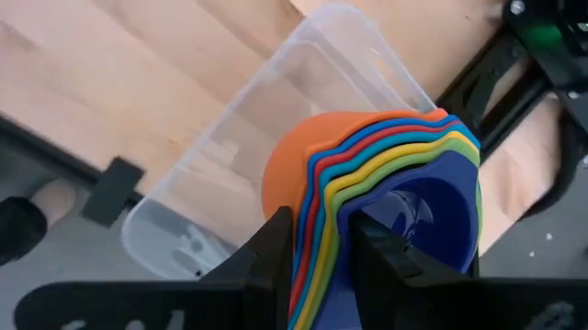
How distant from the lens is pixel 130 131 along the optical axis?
231mm

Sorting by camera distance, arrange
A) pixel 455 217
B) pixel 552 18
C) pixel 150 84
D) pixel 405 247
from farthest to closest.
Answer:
pixel 552 18, pixel 150 84, pixel 455 217, pixel 405 247

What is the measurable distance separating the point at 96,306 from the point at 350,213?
0.07 meters

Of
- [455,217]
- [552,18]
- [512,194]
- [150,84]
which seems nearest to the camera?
[455,217]

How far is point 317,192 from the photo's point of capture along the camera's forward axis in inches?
3.66

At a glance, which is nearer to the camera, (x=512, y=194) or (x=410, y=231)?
(x=410, y=231)

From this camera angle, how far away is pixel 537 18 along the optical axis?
0.24m

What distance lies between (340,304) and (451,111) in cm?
22.4

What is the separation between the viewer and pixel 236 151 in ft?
0.82

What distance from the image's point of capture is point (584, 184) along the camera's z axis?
0.34m

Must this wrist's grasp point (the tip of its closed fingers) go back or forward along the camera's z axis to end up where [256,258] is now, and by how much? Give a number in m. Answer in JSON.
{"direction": "back", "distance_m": 0.042}

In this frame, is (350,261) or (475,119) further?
(475,119)

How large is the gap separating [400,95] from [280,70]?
0.358 ft

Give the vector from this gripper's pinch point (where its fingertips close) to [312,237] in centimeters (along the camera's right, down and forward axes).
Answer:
(-0.4, 0.4, -1.7)

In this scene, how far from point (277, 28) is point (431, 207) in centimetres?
17.5

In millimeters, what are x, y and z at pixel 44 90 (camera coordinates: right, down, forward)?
(-176, -54, 211)

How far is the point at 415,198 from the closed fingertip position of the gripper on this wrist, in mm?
42

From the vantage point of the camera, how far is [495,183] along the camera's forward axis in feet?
1.03

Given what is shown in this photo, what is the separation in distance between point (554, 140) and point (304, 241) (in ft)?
1.14

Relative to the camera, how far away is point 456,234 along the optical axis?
116 millimetres

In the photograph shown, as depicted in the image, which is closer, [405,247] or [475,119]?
[405,247]

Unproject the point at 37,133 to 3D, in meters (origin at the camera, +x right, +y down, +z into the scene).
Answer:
(-0.188, -0.024, 0.219)

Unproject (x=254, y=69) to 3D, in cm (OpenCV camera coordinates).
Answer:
(-2.9, -7.6, 23.3)

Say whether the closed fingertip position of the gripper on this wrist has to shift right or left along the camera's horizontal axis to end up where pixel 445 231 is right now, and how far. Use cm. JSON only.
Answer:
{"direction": "right", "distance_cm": 5.1}

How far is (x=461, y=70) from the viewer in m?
0.27

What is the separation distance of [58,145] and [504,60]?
14.51 inches

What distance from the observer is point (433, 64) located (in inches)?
10.26
